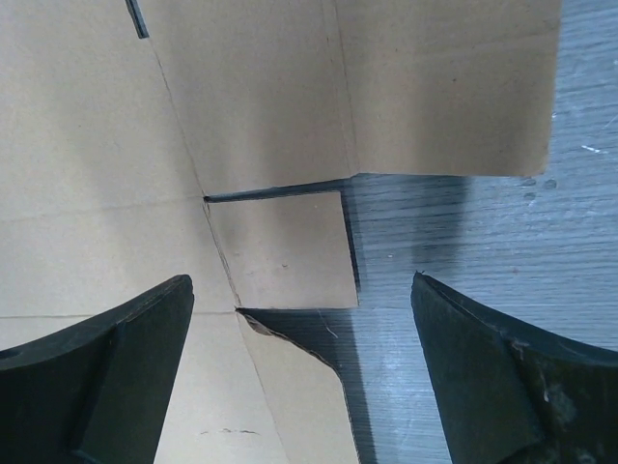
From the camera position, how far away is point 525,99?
0.12 metres

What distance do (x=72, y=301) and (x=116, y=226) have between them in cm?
6.5

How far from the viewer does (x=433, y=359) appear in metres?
0.13

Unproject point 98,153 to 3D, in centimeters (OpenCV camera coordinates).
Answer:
(-8.6, -3.5, 15.8)

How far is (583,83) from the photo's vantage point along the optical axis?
11.3cm

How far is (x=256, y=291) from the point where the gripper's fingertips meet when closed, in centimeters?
3.5

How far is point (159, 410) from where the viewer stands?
0.384 ft

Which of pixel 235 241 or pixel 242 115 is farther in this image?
pixel 235 241

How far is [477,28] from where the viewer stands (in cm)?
11.1

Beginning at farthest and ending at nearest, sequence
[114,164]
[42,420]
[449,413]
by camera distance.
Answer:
[114,164], [449,413], [42,420]

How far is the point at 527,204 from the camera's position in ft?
0.44

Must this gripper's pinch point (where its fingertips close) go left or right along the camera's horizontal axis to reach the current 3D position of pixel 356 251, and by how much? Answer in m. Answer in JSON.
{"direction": "right", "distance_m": 0.024}

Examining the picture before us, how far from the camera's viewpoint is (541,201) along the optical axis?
13.2 cm

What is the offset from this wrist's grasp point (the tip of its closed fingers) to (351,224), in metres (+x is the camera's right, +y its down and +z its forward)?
(0.021, -0.022, 0.002)

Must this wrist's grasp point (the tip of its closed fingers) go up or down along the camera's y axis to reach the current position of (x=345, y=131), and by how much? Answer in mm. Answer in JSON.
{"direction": "up", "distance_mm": 55}

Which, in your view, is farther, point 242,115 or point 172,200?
point 172,200

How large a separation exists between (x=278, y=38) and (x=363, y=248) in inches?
3.29

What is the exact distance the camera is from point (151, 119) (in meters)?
0.15

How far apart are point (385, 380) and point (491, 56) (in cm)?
14.9

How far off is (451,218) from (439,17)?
0.221 feet

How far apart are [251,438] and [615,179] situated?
0.754 feet

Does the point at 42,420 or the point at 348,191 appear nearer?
the point at 42,420

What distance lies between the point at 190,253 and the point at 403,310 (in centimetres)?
9.9

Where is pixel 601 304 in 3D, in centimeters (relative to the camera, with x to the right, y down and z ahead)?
(11.7, 2.7, 14.7)

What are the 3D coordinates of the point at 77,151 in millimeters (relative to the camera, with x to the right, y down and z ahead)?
(-96, -36, 160)

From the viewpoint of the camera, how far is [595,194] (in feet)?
0.42

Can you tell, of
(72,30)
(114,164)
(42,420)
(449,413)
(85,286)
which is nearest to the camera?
(42,420)
